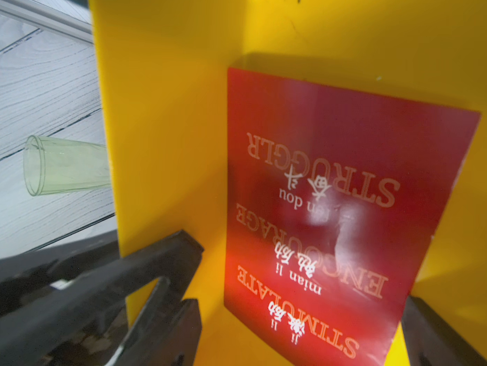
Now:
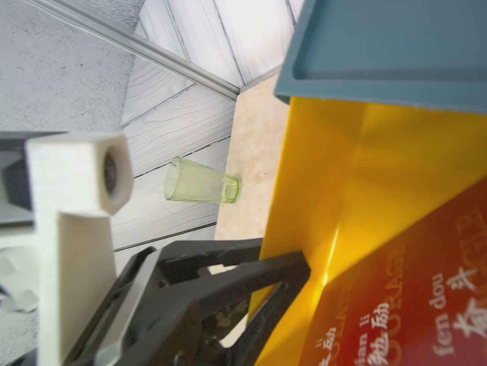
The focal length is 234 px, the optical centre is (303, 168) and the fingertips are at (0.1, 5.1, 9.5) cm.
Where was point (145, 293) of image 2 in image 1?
out of view
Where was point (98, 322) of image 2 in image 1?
out of view
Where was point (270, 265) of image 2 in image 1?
[131, 264]
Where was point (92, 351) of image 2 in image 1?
out of view
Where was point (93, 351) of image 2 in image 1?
out of view
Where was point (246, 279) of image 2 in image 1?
[87, 295]
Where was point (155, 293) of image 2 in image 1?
out of view
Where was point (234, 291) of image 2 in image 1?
[67, 317]
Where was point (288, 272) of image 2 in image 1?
[164, 264]
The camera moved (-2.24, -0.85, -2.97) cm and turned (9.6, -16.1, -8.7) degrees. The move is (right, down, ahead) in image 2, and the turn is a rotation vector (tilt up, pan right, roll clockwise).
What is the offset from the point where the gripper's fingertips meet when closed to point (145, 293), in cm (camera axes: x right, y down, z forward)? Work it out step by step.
Same point in image 1: out of view, so can't triangulate
Depth by eye ≈ 10.5 cm
Right of the camera ≈ -7.1 cm
Down from the camera ≈ 5.2 cm
From the fingertips = (right, down, depth) − fingertips = (-7.1, 5.2, 10.5) − (0.1, 5.1, 9.5) = (-7.2, 0.1, 1.0) cm
Between the fingers? no
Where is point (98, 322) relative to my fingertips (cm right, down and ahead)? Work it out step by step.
Same point in image 1: out of view, so can't triangulate
Depth by eye ≈ 10.0 cm
Right of the camera ≈ -8.7 cm
Down from the camera ≈ 6.1 cm
From the fingertips = (right, down, depth) − fingertips = (-8.7, 6.1, 10.0) − (0.1, 5.1, 9.5) = (-8.8, 1.0, 0.5) cm
Between the fingers? no
